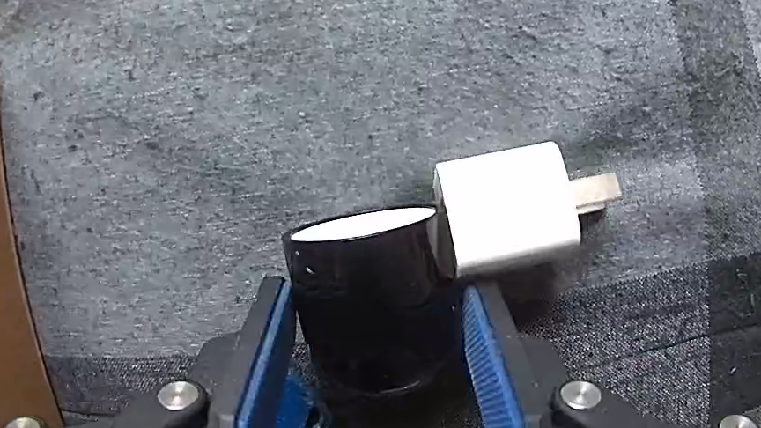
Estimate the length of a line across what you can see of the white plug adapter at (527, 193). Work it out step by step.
Actual size: about 2.7 cm
Edges: (518, 147), (541, 263)
Apparent size = sqrt((541 - 518)^2 + (263 - 147)^2) = 118 px
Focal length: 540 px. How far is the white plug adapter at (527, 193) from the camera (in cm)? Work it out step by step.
Distance from the camera = focal length * actual size / apparent size = 540 * 2.7 / 118 = 12.4 cm
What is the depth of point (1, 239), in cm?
13.5
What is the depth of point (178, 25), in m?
0.139
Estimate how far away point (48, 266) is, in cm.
14.1
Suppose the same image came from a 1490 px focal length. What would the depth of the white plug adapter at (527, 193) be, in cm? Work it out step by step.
Distance from the camera = focal length * actual size / apparent size = 1490 * 2.7 / 118 = 34.1 cm
